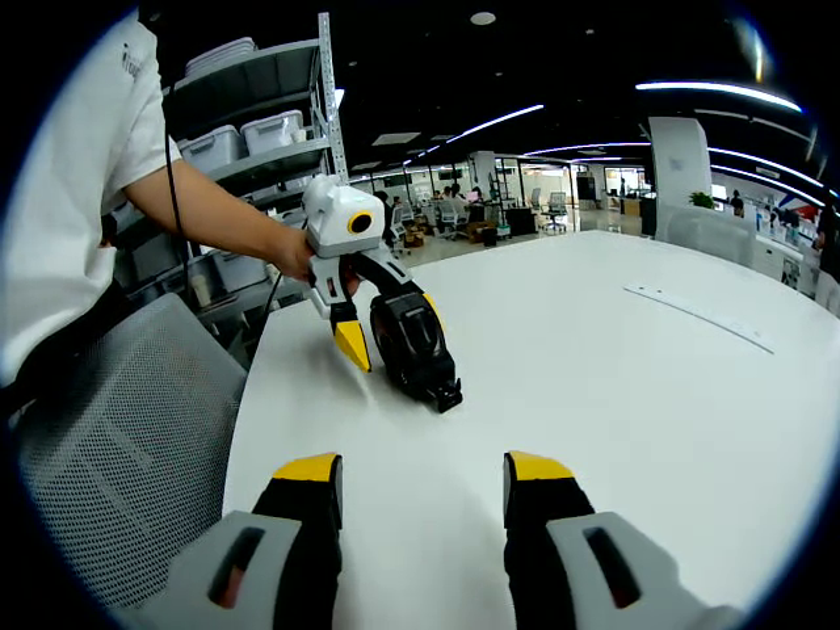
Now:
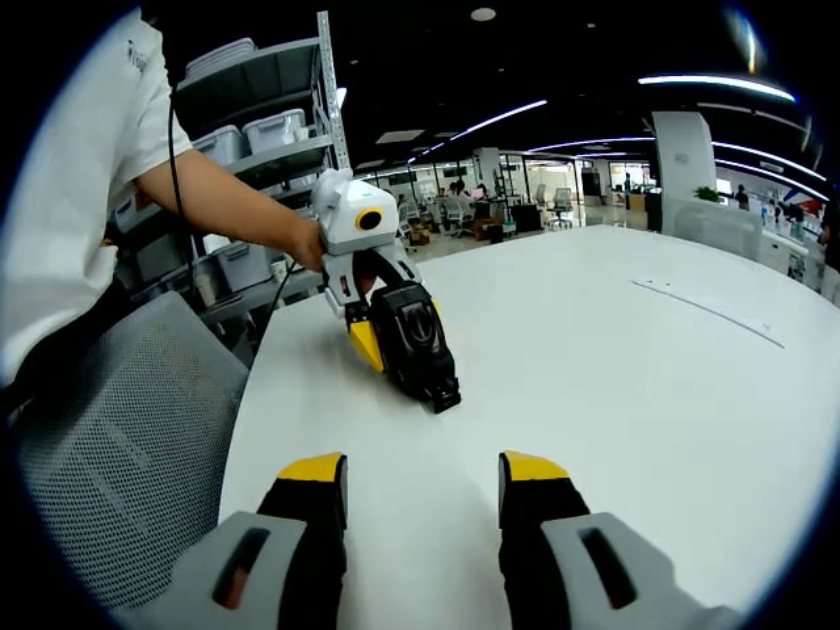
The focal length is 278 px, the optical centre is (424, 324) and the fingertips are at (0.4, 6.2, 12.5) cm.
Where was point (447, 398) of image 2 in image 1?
[450, 398]
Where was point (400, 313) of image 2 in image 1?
[404, 318]
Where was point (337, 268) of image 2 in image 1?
[325, 270]
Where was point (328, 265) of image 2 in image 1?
[316, 267]
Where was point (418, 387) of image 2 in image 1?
[420, 389]
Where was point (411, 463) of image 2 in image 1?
[410, 464]
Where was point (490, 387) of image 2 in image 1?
[490, 388]
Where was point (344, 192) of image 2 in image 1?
[336, 195]
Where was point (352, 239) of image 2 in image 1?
[342, 242]
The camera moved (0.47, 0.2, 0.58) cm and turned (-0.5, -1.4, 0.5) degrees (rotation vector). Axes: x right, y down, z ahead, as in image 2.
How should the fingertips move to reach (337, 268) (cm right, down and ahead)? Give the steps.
In image 1: (325, 270)
Lens distortion: small
Corrected for the turn = (325, 270) rotated by (0.5, 1.4, -0.5) degrees = (332, 269)
Shift in x = 332 - 337 = -5 px, too small to triangulate
Estimated depth ~ 26.5 cm
Right of the camera ~ -8.6 cm
Down from the camera ~ -5.6 cm
Offset = (right, down, depth) - fingertips = (-8.6, -5.6, 26.5) - (0.4, 6.2, 12.5) = (-9.0, -11.8, 14.0) cm
Is that point where the fingertips would close? no
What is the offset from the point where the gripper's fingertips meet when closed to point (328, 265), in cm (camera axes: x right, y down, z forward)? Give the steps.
In image 1: (316, 267)
Lens distortion: small
Corrected for the turn = (316, 267) rotated by (0.5, 1.4, -0.5) degrees = (323, 266)
Shift in x = 323 - 328 = -5 px, too small to triangulate
Estimated depth ~ 26.4 cm
Right of the camera ~ -9.6 cm
Down from the camera ~ -5.9 cm
Offset = (right, down, depth) - fingertips = (-9.6, -5.9, 26.4) - (0.4, 6.2, 12.5) = (-10.0, -12.1, 13.9) cm
Is that point where the fingertips would close? no
